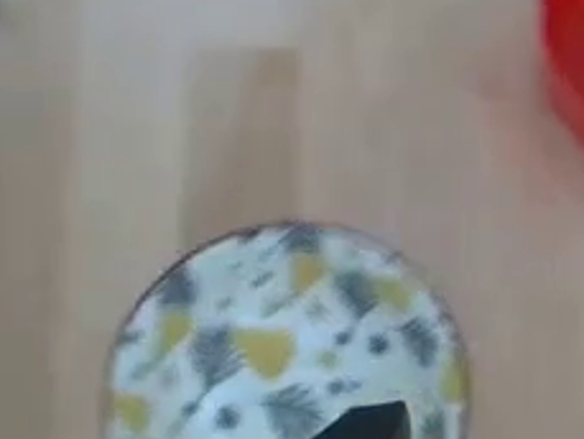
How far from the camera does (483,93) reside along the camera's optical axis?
0.367 m

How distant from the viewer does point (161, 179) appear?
1.194ft

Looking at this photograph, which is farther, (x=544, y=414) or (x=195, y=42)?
(x=195, y=42)

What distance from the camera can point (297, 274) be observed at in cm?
31.3

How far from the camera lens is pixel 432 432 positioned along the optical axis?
286 millimetres

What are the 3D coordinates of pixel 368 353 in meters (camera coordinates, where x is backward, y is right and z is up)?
(-0.320, 0.030, -0.052)

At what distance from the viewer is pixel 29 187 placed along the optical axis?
36.7cm

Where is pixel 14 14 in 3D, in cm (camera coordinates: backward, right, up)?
(-39.2, -11.7, 8.8)

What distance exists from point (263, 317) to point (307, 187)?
6.3 centimetres

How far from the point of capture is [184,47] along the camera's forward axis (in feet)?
1.253

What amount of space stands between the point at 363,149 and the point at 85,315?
0.435 feet

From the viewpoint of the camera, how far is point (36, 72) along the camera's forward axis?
15.05 inches

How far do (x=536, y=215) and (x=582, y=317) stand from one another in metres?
0.049

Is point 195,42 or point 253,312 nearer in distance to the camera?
point 253,312

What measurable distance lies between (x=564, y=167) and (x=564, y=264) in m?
0.045

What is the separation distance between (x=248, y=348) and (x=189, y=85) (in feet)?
0.398

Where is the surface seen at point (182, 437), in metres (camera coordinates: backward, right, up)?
(-0.309, -0.039, -0.080)

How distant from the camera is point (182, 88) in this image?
1.235ft

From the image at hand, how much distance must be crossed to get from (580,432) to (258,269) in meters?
0.145

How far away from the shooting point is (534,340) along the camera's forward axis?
0.332m
